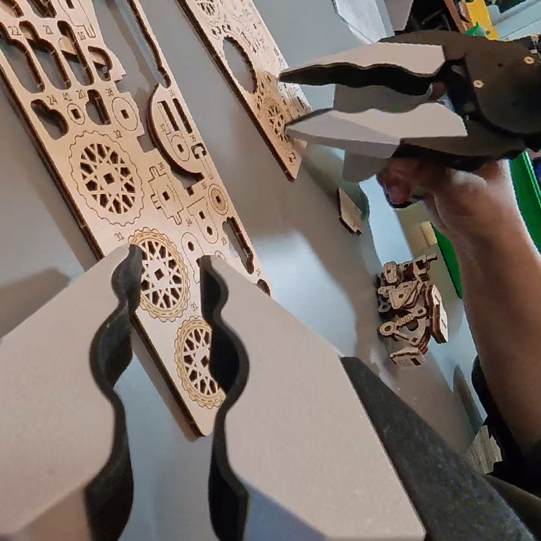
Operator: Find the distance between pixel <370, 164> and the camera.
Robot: 34.5 cm
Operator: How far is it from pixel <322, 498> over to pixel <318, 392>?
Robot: 2.1 cm
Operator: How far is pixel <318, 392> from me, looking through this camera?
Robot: 8.8 cm
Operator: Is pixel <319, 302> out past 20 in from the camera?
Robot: no
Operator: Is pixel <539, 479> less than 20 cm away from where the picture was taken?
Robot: no
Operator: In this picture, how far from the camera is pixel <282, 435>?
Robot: 7.8 cm
